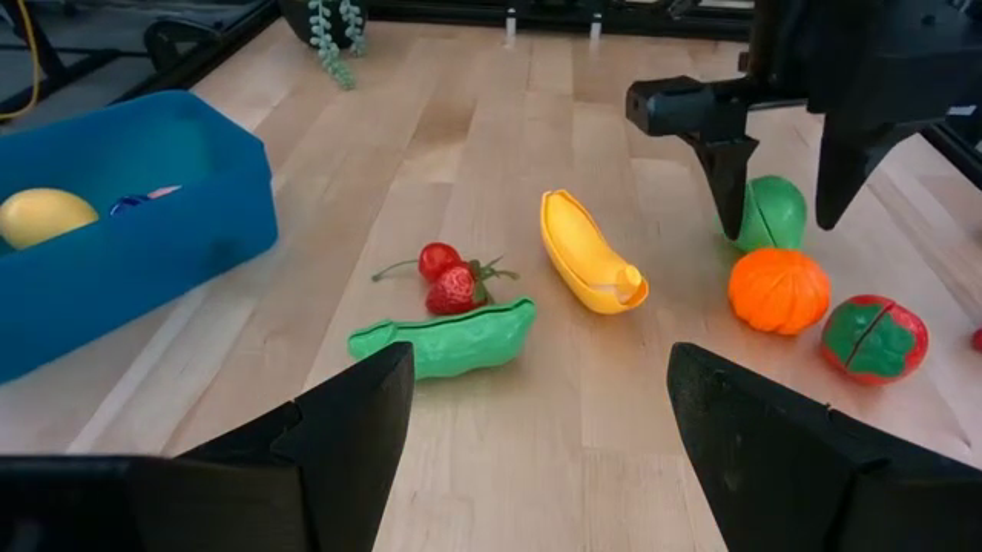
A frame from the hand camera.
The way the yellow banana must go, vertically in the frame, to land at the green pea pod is down.
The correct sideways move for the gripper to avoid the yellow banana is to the left.
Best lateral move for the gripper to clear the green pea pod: right.
